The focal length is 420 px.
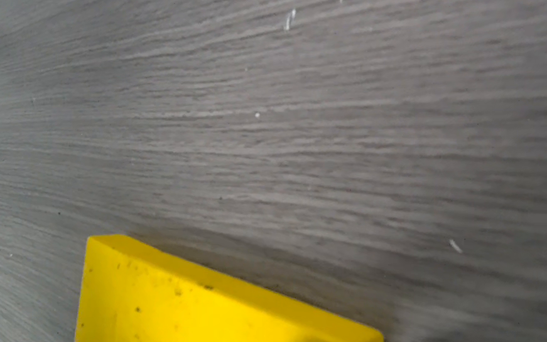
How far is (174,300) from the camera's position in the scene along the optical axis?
125mm

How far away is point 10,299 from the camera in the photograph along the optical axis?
0.268 m

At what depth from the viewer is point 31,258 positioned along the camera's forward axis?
0.250 meters

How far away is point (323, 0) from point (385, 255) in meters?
0.067

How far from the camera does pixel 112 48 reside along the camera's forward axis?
20.0 cm

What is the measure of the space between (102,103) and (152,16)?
0.156 feet

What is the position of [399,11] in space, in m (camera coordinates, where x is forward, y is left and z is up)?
(0.099, -0.031, 0.036)

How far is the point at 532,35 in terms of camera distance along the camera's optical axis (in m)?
0.078

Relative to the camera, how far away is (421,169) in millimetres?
92

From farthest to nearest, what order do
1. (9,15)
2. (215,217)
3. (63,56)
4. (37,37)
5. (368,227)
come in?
(9,15)
(37,37)
(63,56)
(215,217)
(368,227)

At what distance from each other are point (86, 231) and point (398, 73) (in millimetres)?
163

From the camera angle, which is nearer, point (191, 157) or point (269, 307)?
point (269, 307)

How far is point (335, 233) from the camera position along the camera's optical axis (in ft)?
0.355

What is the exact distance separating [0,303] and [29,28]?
0.507 ft

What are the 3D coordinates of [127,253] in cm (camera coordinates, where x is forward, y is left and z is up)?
(14.8, 4.6, -2.5)

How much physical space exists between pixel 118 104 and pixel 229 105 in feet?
0.241

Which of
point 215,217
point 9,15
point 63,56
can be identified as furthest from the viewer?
point 9,15

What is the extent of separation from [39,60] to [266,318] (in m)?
0.225

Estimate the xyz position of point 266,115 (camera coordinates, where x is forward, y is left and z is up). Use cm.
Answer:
(12.8, 0.1, 1.6)

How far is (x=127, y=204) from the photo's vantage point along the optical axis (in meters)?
0.181

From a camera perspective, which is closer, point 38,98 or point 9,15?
point 38,98

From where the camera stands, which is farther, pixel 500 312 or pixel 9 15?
pixel 9 15

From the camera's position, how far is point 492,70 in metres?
0.083
